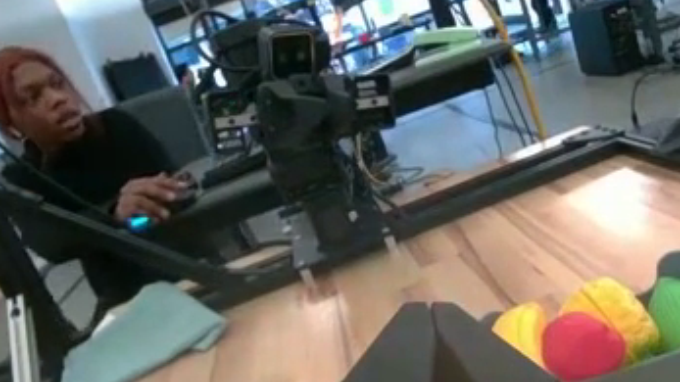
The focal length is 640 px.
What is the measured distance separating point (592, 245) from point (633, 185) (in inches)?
5.42

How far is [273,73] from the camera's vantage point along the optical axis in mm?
619

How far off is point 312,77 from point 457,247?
24.3cm

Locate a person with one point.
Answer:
[49, 114]

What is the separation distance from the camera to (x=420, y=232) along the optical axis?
0.779 metres

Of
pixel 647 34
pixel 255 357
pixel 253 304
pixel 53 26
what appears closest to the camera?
pixel 255 357

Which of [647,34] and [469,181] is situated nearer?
[469,181]

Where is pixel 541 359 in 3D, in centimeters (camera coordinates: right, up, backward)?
(11.0, -9.2, -33.6)

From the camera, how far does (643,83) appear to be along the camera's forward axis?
3910mm

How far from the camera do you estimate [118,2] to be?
555.4 centimetres

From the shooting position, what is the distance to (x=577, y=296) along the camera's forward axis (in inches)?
14.05

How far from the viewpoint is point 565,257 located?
575 millimetres

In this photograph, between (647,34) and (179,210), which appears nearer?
(179,210)

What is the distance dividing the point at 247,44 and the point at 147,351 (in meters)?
0.345

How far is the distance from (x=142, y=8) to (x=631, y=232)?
5.601 metres

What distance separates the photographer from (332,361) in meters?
0.554

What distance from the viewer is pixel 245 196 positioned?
1.117 meters

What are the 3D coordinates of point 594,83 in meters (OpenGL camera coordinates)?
(1.743, 0.735, -4.260)
